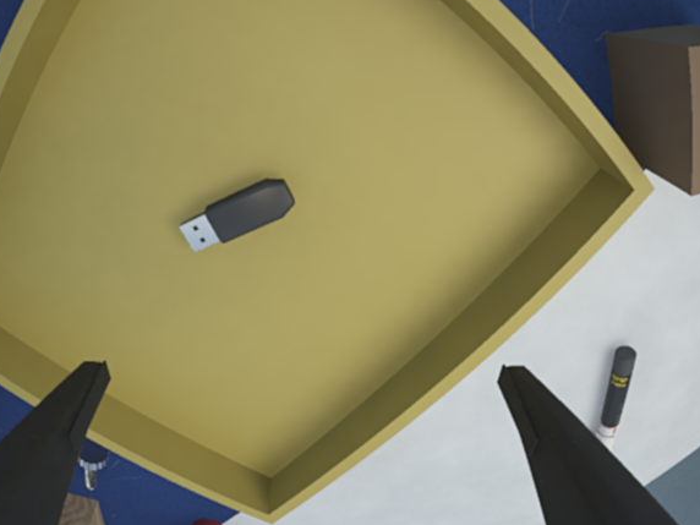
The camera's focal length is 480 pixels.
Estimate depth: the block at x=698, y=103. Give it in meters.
0.119m
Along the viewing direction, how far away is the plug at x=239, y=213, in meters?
0.168m
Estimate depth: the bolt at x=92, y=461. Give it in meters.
0.221m
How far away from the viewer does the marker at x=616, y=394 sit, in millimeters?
231mm
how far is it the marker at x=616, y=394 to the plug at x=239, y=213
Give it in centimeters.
21.6cm
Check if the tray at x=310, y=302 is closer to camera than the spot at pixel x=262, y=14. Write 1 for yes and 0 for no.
0
